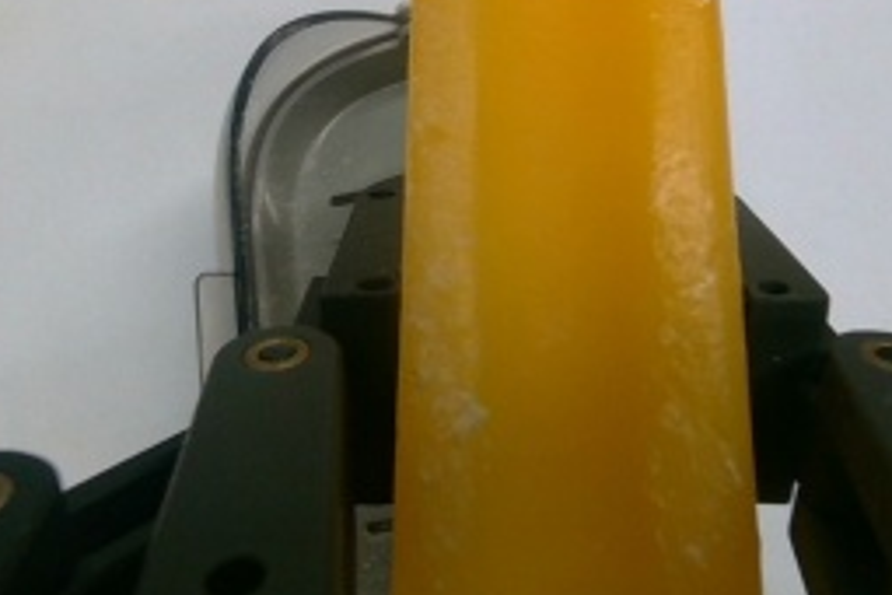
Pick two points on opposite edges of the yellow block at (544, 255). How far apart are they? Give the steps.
Real size ~ 3.3 cm
Edges: (407, 255), (736, 255)
Size in the image = 736 - 407 = 329 px
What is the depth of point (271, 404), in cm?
7.1
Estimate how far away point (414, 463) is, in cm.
7.1
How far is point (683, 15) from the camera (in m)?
0.080
